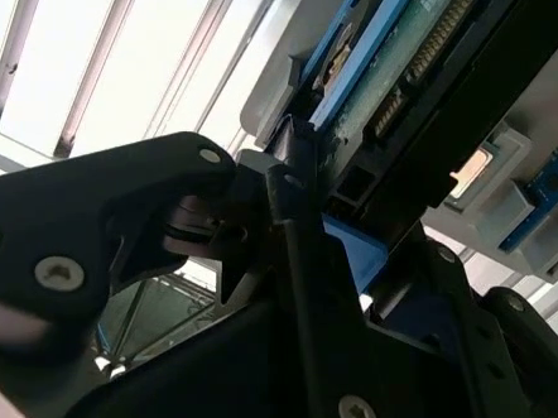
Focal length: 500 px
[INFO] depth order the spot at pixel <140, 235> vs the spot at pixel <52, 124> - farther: The spot at pixel <52, 124>
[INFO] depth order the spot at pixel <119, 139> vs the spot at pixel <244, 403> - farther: The spot at pixel <119, 139>
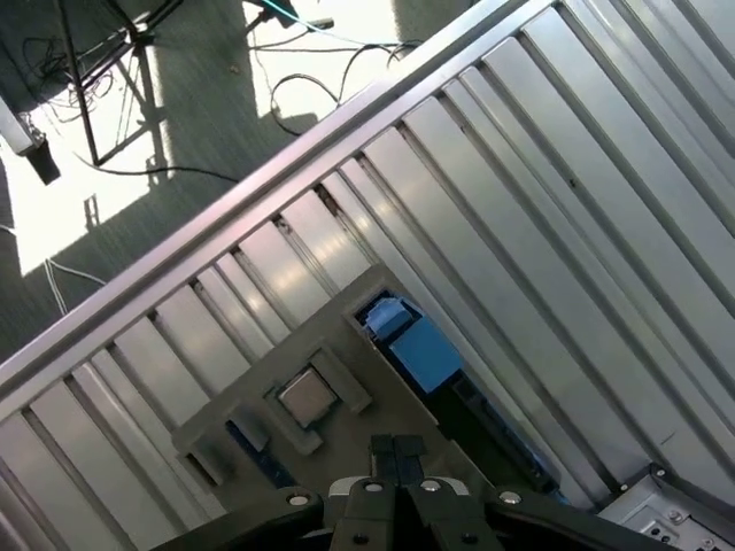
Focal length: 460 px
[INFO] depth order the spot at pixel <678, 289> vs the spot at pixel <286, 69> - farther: The spot at pixel <286, 69>
